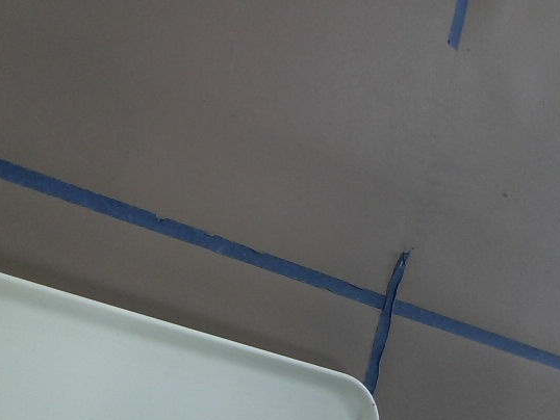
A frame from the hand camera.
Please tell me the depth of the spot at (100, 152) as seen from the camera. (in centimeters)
27.6 cm

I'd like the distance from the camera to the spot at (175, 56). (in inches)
11.7 in

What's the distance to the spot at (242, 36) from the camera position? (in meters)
0.316 m

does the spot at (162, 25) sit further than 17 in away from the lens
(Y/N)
N

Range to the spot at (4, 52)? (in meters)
0.262 m

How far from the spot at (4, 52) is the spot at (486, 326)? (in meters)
0.366 m

